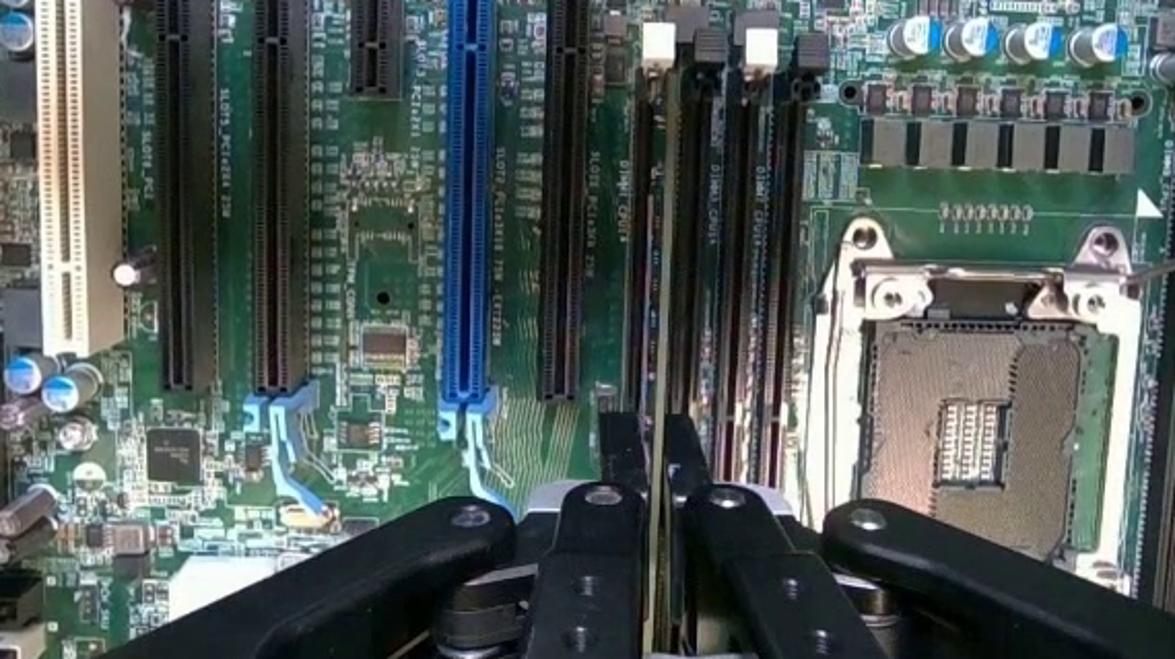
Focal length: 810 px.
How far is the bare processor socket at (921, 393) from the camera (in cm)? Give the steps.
Real size ≈ 7.9 cm
Endpoints: (805, 386), (1137, 408)
Size in the image = √((1137 − 805)² + (408 − 386)²) = 333 px
Distance = focal length × real size / size in the image = 810 × 7.9 / 333 = 19.2 cm
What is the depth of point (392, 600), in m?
0.089
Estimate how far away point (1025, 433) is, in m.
0.186
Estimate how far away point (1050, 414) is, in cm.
18.6
